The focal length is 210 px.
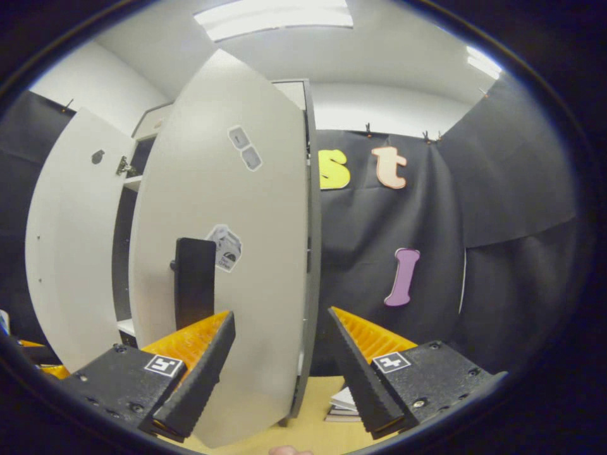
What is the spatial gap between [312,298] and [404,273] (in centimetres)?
64.7

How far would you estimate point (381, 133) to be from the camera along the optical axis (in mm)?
986

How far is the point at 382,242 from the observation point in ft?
2.690

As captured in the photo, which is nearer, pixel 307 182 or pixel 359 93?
pixel 307 182

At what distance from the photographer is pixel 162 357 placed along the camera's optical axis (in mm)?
56

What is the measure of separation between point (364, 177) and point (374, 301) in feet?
2.056

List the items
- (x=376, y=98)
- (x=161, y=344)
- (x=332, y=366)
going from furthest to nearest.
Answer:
(x=376, y=98), (x=332, y=366), (x=161, y=344)

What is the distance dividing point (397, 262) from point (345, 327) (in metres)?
0.783

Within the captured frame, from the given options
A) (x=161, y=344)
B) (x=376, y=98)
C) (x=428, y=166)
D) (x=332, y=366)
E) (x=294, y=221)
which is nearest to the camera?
(x=161, y=344)

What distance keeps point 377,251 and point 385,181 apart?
0.370m

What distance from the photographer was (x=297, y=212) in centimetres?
31.4

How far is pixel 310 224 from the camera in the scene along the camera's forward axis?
1.065 feet

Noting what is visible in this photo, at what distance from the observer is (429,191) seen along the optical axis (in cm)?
84.6

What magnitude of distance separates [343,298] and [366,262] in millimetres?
195

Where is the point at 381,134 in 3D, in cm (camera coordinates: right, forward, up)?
(46.5, 97.9, 59.2)

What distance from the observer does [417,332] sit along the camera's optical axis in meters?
0.707

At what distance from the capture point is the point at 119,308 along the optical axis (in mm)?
325

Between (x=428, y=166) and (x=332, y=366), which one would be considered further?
(x=428, y=166)

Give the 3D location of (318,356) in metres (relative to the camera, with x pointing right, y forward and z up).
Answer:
(0.094, 0.740, -0.661)

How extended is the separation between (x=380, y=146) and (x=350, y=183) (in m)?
0.342

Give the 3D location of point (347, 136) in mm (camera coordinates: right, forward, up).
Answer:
(257, 982, 561)

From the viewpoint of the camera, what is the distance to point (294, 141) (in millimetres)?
330

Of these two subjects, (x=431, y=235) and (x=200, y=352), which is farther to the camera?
(x=431, y=235)
